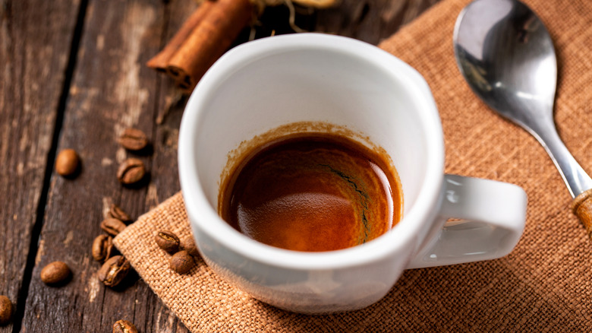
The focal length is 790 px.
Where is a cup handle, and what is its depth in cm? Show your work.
Position in the image: (474, 222)
Edges: (407, 267), (521, 188)
Size in the image = √((521 − 407)² + (267 − 188)²) = 139 px
Physical size ≈ 3.3 cm
Distance from the camera = focal length × physical size / size in the image = 790 × 3.3 / 139 = 18.8 cm
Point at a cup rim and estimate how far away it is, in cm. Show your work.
Position in the image: (303, 258)
Edges: (180, 140), (442, 176)
Size in the image = √((442 − 180)² + (176 − 140)²) = 264 px
Physical size ≈ 6.2 cm
Distance from the camera = focal length × physical size / size in the image = 790 × 6.2 / 264 = 18.6 cm
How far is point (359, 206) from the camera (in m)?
0.230
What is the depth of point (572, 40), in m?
0.270
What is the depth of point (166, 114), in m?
0.291
